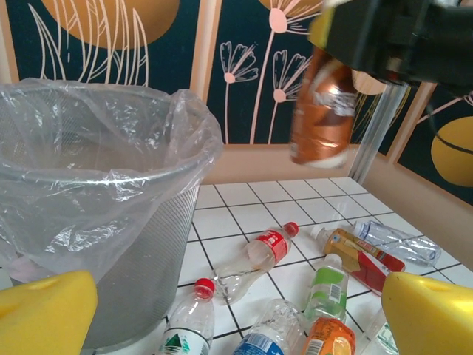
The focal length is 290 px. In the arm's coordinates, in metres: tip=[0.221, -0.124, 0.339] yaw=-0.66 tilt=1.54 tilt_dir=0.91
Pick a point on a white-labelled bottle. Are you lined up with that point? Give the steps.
White-labelled bottle: at (188, 336)
Spot straight below the gripper: below the picture
Offset right in the picture ≈ -0.007 m
Offset up in the picture ≈ 0.153 m
Picture right, in the arm's axes = (cos(yaw), sin(yaw)) = (cos(-0.66), sin(-0.66)) = (0.790, -0.613)
Picture up, in the arm's axes = (-sin(yaw), cos(yaw)) = (0.613, 0.790)
Move = offset right × picture right + offset up × picture up = -0.007 × (0.790, -0.613) + 0.153 × (0.613, 0.790) = (0.088, 0.125) m
Target = tip + move = (0.221, -0.124) + (0.088, 0.125) = (0.309, 0.001) m
Length of the move = √(0.088² + 0.125²) = 0.153 m
Lined up (within 0.02 m)? 0.153 ≥ 0.02, so no
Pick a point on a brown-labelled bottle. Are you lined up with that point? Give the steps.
Brown-labelled bottle: at (324, 111)
Spot straight below the gripper: below the picture
Offset right in the picture ≈ 0.079 m
Offset up in the picture ≈ 0.207 m
Picture right, in the arm's axes = (cos(yaw), sin(yaw)) = (cos(-0.66), sin(-0.66)) = (0.790, -0.613)
Picture up, in the arm's axes = (-sin(yaw), cos(yaw)) = (0.613, 0.790)
Move = offset right × picture right + offset up × picture up = 0.079 × (0.790, -0.613) + 0.207 × (0.613, 0.790) = (0.189, 0.115) m
Target = tip + move = (0.221, -0.124) + (0.189, 0.115) = (0.410, -0.009) m
Length of the move = √(0.189² + 0.115²) = 0.221 m
Lined up (within 0.02 m)? 0.221 ≥ 0.02, so no
